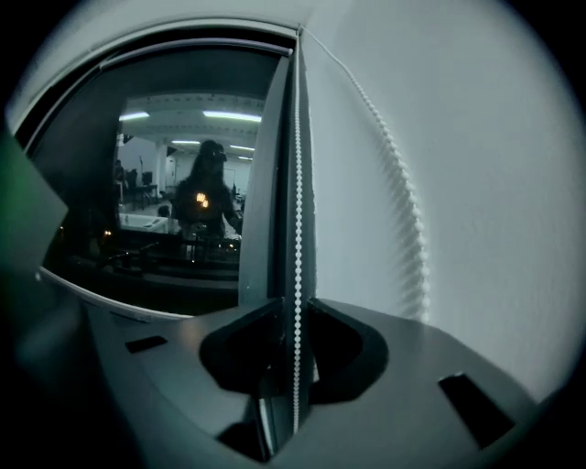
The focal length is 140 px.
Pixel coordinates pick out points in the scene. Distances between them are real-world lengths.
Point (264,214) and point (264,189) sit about 29 mm from each other.
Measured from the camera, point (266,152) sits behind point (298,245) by 28 mm.
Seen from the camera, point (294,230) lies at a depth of 126 mm.
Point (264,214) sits 141 mm from the camera.
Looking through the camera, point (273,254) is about 135 mm away.
